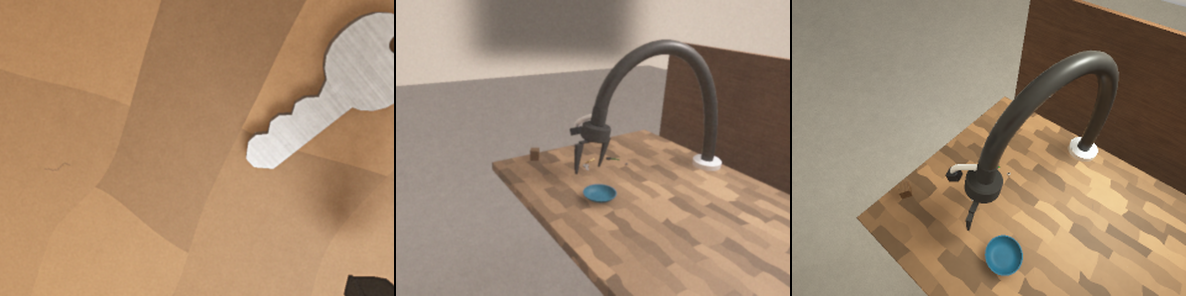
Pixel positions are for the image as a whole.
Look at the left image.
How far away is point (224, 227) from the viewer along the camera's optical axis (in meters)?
0.121

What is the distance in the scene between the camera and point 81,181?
4.73 inches

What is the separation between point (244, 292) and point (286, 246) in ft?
0.058

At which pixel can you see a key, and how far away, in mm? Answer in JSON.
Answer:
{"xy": [346, 84], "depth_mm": 104}

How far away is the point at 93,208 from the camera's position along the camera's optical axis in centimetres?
12.2

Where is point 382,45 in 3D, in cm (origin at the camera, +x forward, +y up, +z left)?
(10.1, 2.0, -3.7)

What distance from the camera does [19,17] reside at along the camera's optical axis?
0.108m

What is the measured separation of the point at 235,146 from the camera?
4.49 inches

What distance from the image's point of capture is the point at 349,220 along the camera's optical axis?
0.387 feet

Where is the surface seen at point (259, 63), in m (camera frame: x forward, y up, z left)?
(0.108, 0.018, -0.013)

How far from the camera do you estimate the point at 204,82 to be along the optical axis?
0.110 metres

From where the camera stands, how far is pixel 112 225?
0.124 meters
